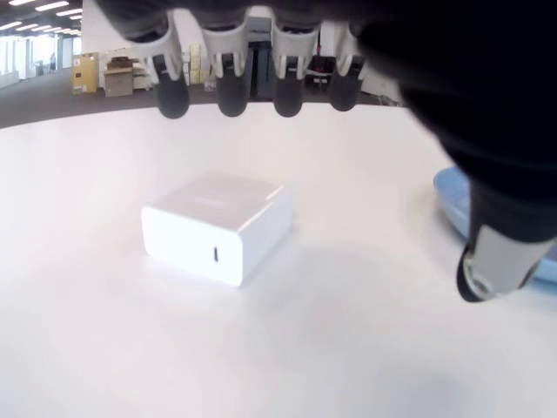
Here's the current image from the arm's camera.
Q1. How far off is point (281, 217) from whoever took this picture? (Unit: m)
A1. 0.245 meters or so.

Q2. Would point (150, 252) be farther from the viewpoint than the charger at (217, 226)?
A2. yes

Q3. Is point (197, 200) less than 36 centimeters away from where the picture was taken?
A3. yes

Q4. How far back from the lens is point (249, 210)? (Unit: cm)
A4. That's 21.2 centimeters.

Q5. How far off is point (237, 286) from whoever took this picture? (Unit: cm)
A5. 20.3 centimeters.

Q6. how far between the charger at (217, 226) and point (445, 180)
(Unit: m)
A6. Best guess: 0.213 meters.

